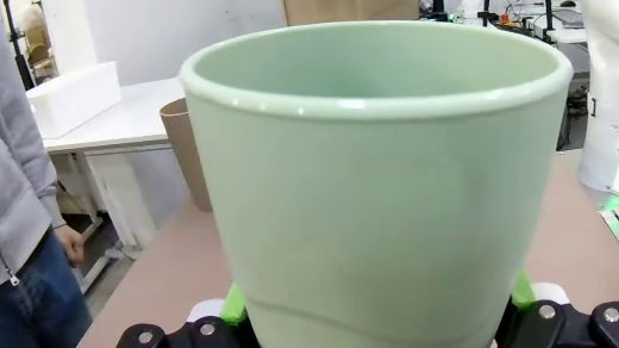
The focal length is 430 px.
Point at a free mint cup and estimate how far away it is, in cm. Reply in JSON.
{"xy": [376, 154], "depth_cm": 5.9}
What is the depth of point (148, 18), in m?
2.102
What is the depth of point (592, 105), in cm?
71.2
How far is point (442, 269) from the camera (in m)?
0.070
